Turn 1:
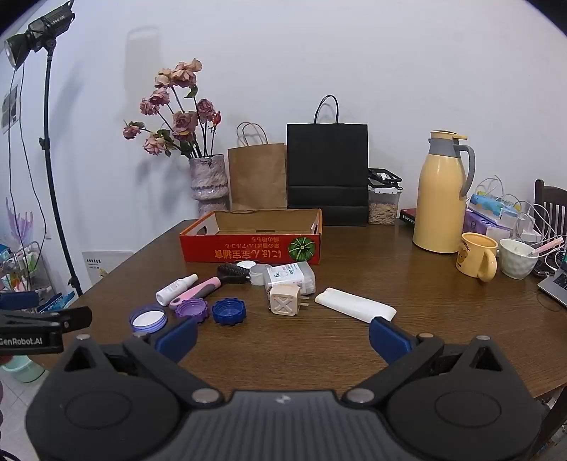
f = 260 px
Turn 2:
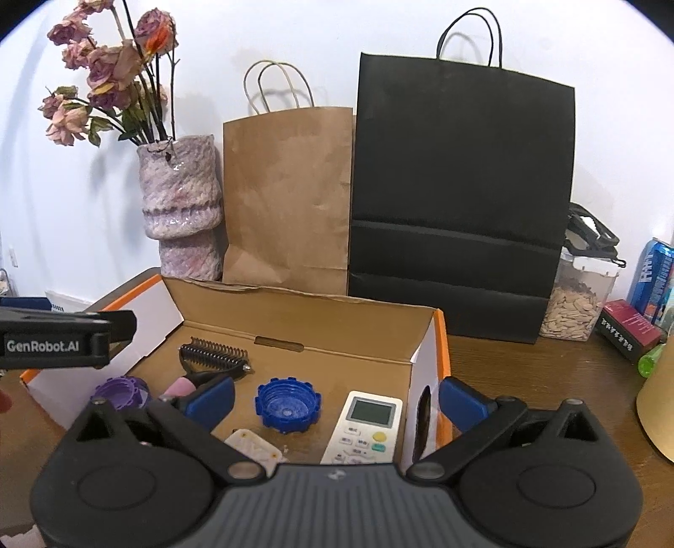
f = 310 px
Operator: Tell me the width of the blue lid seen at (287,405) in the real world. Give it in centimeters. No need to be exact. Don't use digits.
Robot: five centimetres
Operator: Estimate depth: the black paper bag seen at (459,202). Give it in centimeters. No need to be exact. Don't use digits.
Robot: thirty-one centimetres
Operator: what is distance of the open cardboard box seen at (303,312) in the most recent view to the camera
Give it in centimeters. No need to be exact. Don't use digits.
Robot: thirty-two centimetres
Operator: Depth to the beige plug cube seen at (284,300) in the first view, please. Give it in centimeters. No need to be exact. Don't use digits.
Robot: forty centimetres
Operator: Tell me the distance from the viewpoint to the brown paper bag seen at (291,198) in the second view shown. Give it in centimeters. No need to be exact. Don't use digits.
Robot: thirty-nine centimetres
